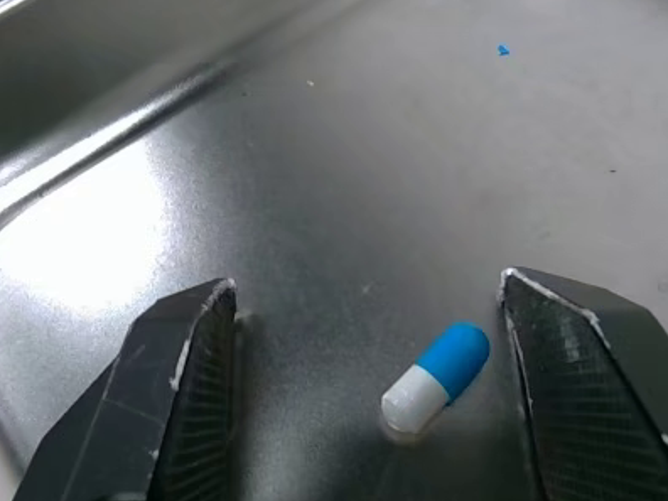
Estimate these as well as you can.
<question>How far away does the glossy blue-white capsule seen at (436,380) sit from the point where this was shot, in cm? Number only.</question>
<answer>9.9</answer>
<question>the camera and point (319,39) more than 6.8 cm apart? Write 1 for yes and 0 for no.</question>
<answer>1</answer>
<question>Taking depth into account, what's the distance between point (584,120) and the glossy blue-white capsule seen at (436,380), in cm? Number only.</question>
<answer>5.9</answer>
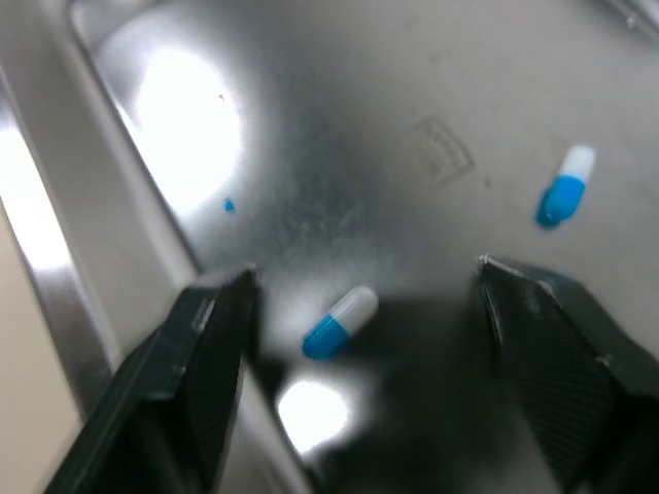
<question>How far away does the blue-white capsule seen at (340,322) sit from the point where this was shot, in cm? Number only.</question>
<answer>10.0</answer>
<question>the camera and point (393,37) more than 5.5 cm apart? Write 1 for yes and 0 for no.</question>
<answer>1</answer>
<question>Taking depth into account, what's the distance between the blue-white capsule seen at (340,322) and point (298,162), in cm? Number only.</question>
<answer>4.8</answer>
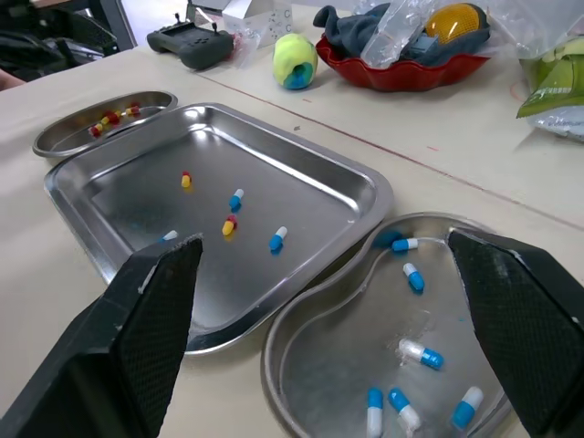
<question>How far away does point (403,406) sit from the point where this was shot, in cm? Number only.</question>
<answer>17.5</answer>
<question>the camera and the kidney dish seen at (266,366) more than 40 cm apart? Write 1 for yes and 0 for no.</question>
<answer>0</answer>
<question>Taking depth into account, what's the distance between point (297,272) and point (326,106), in cm? Number only.</question>
<answer>27.8</answer>
